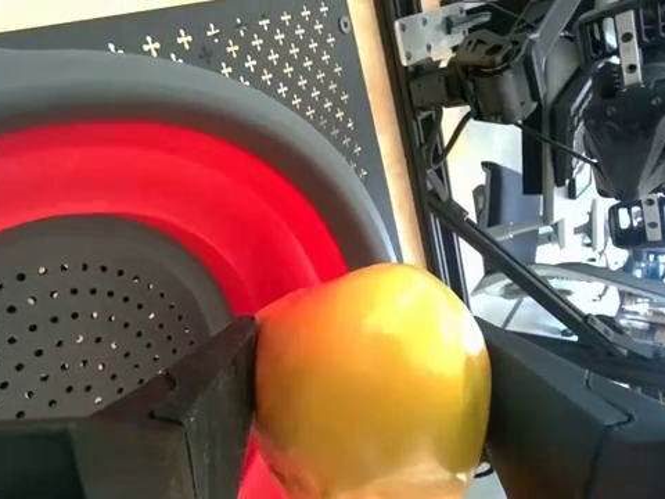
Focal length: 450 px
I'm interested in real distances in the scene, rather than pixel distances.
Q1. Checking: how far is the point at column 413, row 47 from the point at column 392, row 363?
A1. 52.9 cm or so.

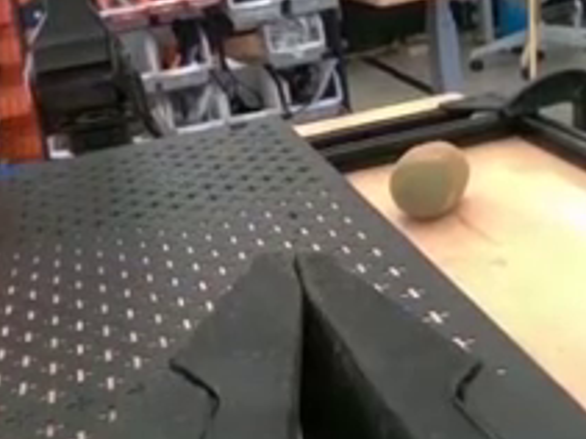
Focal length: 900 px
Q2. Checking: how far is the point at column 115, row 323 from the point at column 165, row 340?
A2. 2.0 cm or so.

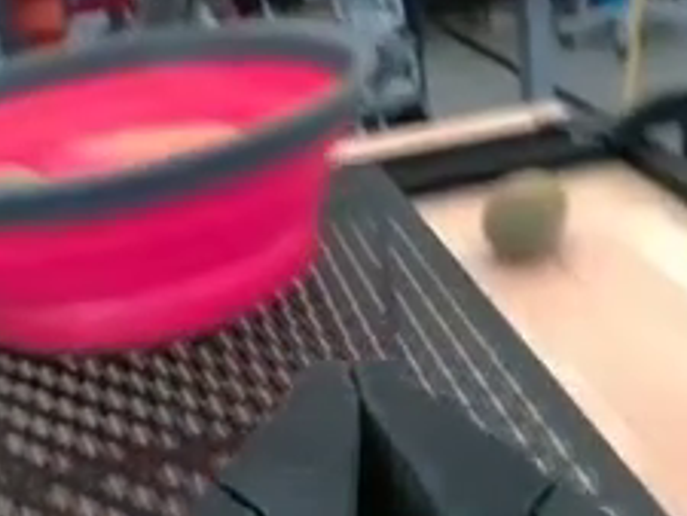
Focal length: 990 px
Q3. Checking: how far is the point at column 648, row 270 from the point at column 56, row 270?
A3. 44.9 cm or so.

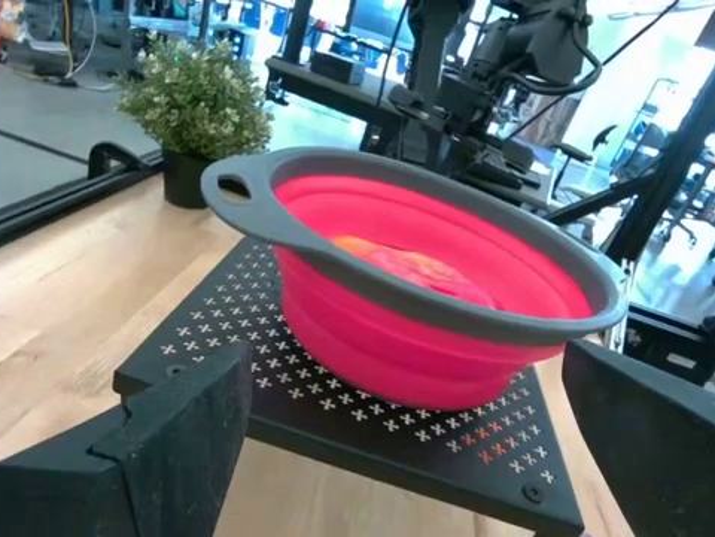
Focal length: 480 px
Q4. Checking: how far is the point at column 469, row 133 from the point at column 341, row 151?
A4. 27.1 cm or so.

